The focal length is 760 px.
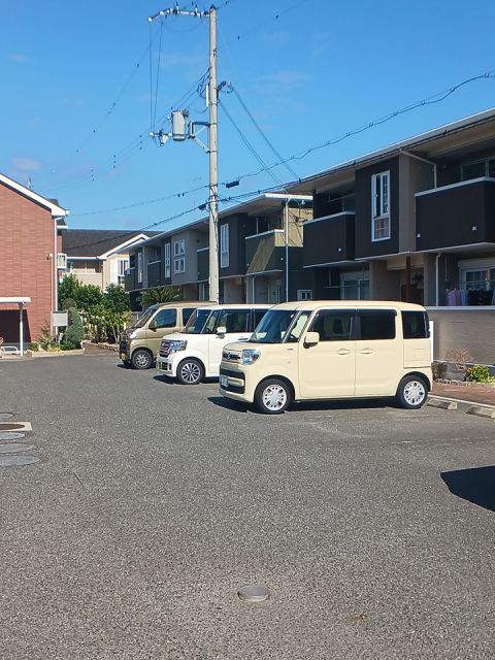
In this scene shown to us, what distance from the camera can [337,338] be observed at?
547 inches

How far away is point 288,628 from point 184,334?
597 inches

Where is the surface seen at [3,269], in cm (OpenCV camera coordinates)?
(-1119, -277, 3497)

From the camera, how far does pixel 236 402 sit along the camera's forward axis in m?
15.1

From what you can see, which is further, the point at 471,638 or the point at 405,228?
the point at 405,228

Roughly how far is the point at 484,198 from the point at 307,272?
12687 millimetres

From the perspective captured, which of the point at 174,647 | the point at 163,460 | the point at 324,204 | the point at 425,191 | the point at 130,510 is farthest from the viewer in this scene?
the point at 324,204

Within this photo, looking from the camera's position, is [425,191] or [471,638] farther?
[425,191]

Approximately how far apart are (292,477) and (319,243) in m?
19.4

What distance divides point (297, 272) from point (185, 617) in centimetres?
2719

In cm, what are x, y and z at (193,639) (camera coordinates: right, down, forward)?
(-31, 175, 431)

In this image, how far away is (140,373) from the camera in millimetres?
22359

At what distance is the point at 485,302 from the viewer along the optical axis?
785 inches

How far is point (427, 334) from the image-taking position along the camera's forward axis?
47.5 feet

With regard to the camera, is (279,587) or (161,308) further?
(161,308)

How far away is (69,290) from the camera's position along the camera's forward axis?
174ft

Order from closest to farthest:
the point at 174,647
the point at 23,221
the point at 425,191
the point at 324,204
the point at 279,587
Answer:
the point at 174,647 → the point at 279,587 → the point at 425,191 → the point at 324,204 → the point at 23,221

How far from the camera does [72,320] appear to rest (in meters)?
35.0

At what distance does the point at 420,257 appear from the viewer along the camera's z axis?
76.9 feet

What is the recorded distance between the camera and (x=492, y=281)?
70.7 feet

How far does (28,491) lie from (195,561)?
9.28 feet

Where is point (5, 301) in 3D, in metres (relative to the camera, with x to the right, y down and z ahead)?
(-10.65, -1.25, 33.56)

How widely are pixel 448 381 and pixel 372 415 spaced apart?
16.3ft
